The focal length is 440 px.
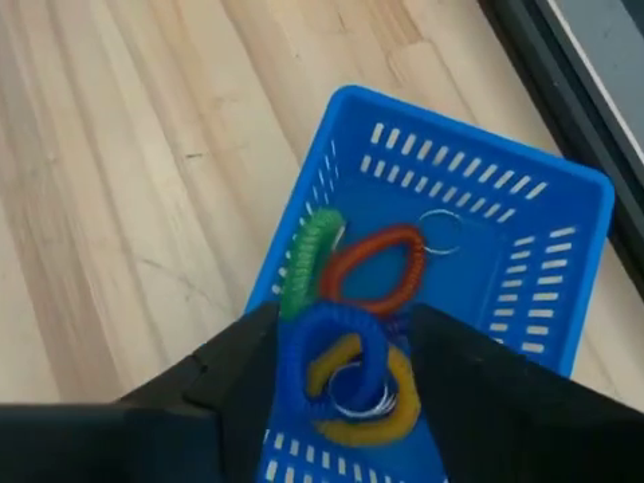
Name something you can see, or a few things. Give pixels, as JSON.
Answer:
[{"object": "blue coiled band", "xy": [370, 352]}, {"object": "yellow band", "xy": [370, 428]}, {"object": "green band", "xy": [311, 248]}, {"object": "loose metal ring", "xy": [442, 234]}, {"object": "orange band", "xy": [374, 262]}]

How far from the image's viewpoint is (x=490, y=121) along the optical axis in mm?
232

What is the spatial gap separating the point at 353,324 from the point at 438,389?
0.09 metres

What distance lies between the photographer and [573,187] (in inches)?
6.60

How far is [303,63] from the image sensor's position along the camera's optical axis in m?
0.23

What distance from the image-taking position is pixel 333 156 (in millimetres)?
181

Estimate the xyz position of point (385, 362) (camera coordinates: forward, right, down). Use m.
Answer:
(0.176, 0.026, 0.049)

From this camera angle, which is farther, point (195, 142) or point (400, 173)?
point (195, 142)

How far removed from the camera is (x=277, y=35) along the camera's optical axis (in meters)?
0.24

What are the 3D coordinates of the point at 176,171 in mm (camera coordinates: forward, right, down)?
(219, -74, -36)

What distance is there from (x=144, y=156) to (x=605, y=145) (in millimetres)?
230

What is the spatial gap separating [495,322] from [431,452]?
66 mm

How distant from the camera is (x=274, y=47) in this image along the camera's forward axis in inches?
9.24

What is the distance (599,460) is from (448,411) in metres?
0.04

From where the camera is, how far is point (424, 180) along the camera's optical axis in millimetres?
202

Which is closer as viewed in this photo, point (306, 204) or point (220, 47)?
point (306, 204)

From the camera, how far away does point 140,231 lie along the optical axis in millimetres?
212

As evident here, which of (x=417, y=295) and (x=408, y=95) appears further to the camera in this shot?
(x=408, y=95)
